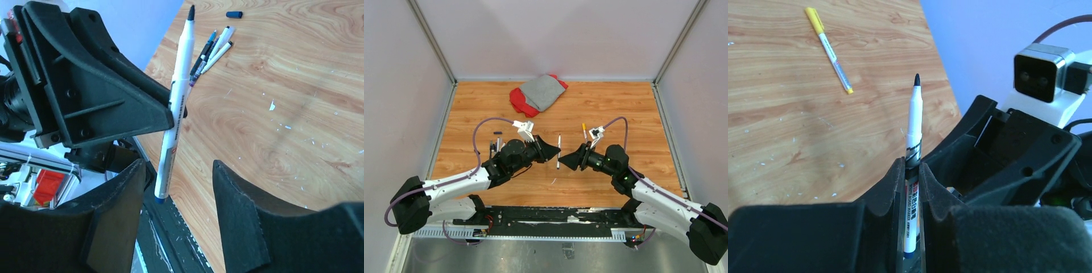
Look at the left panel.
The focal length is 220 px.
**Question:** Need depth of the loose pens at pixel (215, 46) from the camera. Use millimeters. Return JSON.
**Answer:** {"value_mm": 451}

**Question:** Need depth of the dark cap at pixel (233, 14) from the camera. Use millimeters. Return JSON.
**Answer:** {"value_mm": 434}

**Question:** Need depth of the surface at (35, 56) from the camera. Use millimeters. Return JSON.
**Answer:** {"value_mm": 147}

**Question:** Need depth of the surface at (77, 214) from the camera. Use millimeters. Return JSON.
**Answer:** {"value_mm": 55}

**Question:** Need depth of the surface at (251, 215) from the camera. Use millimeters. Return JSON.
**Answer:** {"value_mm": 69}

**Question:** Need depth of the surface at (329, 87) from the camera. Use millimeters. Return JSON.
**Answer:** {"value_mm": 262}

